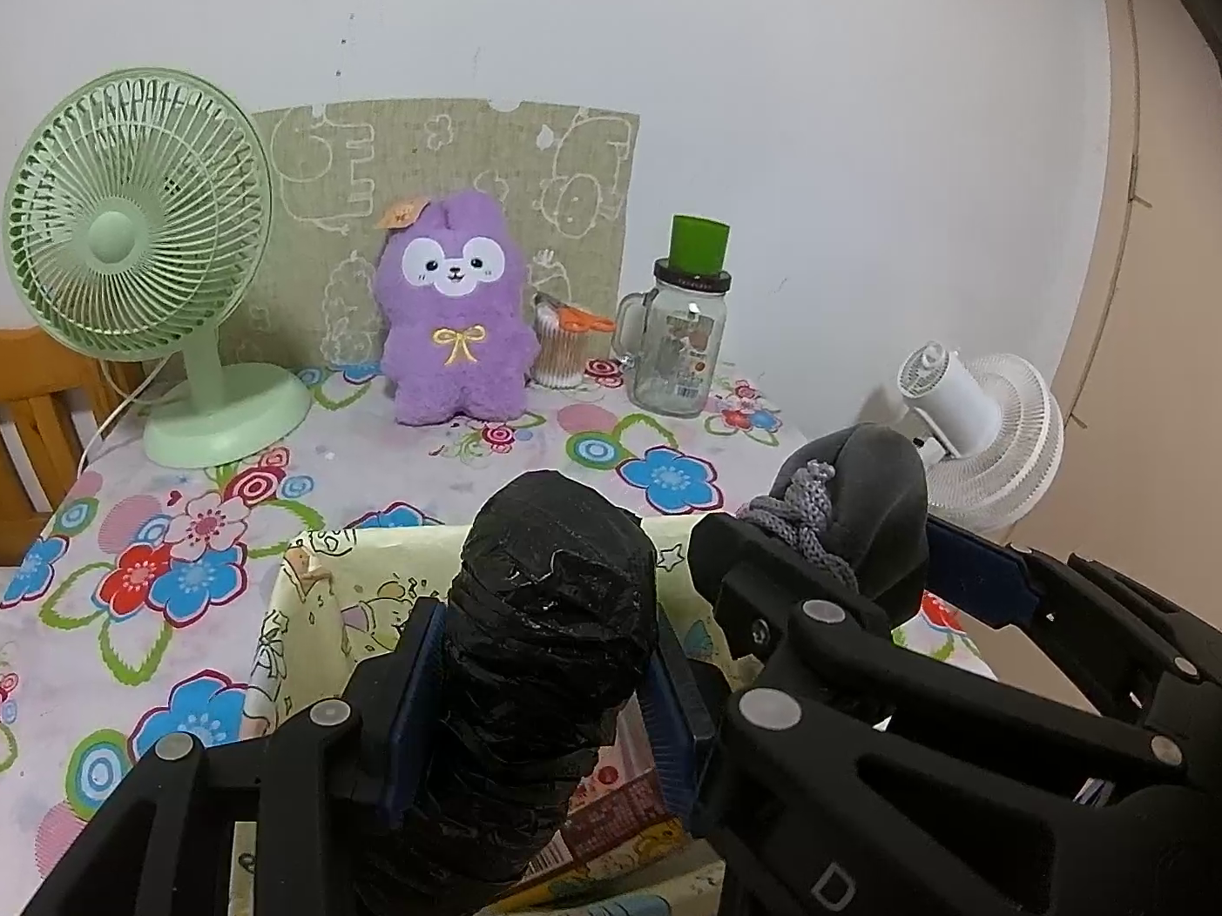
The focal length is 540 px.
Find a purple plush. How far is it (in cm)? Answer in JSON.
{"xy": [448, 284], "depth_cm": 43.8}
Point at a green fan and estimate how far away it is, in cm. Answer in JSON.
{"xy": [138, 198], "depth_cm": 23.4}
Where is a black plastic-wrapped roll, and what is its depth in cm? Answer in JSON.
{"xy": [550, 637], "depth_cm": 9.2}
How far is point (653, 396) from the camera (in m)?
0.499
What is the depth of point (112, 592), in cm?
27.7
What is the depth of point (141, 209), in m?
0.238
